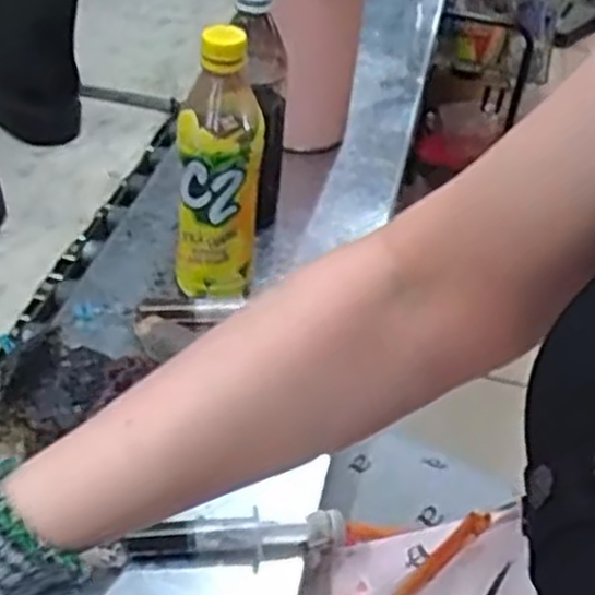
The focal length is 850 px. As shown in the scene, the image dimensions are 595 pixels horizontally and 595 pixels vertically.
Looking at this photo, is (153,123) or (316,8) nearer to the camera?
(316,8)

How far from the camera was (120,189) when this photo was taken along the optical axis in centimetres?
81.3

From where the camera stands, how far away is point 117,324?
636mm

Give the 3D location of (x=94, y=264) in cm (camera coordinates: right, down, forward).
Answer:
(-16.8, -2.7, 69.5)

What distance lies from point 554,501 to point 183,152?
16.90 inches

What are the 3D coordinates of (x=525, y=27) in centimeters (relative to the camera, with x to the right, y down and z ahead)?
(39.0, -46.4, 148.2)

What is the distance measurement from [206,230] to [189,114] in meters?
0.090

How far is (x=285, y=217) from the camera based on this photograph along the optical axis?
756mm

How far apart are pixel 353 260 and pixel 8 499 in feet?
0.544

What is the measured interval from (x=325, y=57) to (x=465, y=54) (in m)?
0.816

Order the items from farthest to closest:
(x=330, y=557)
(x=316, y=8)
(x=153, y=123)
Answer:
(x=153, y=123), (x=316, y=8), (x=330, y=557)

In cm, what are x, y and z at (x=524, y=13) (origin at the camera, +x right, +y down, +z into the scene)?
(38.6, -48.6, 147.3)

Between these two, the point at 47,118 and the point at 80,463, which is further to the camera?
the point at 47,118

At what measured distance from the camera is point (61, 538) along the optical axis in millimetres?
324

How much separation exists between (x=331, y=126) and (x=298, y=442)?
0.543m

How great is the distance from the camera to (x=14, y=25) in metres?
0.827

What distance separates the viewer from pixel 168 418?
336 millimetres

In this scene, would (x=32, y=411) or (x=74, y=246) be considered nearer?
(x=32, y=411)

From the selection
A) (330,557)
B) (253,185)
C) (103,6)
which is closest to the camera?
(330,557)

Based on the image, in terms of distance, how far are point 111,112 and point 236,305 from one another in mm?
379

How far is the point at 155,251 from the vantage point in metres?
0.717

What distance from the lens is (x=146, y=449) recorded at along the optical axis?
0.333 metres

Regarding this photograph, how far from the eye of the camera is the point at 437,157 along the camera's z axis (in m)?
1.756
